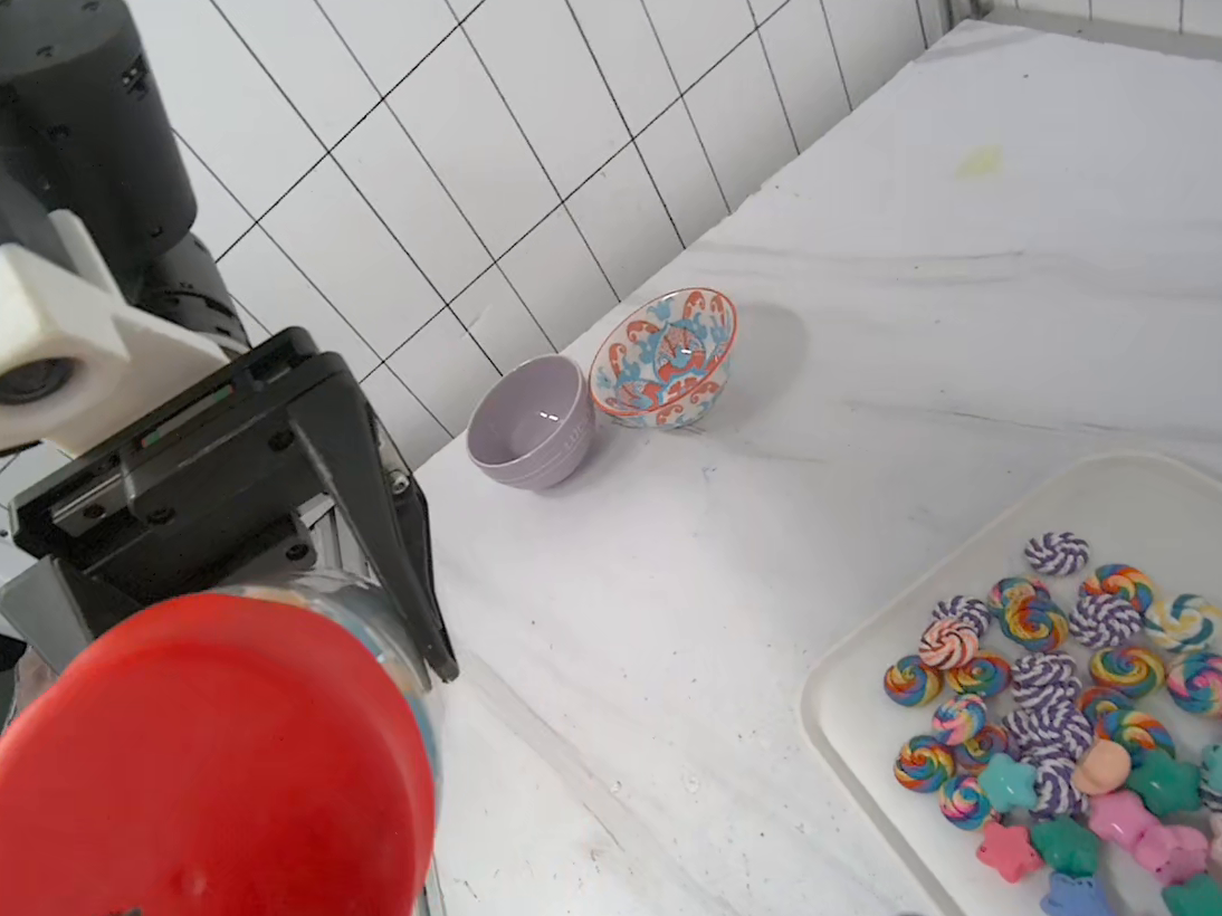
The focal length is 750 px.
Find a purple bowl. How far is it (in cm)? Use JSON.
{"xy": [542, 452], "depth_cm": 58.2}
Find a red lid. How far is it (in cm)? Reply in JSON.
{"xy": [207, 783], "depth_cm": 10.3}
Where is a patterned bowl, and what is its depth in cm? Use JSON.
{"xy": [661, 364], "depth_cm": 62.3}
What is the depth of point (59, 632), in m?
0.201
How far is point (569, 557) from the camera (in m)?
0.589
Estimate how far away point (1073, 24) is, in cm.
59.2
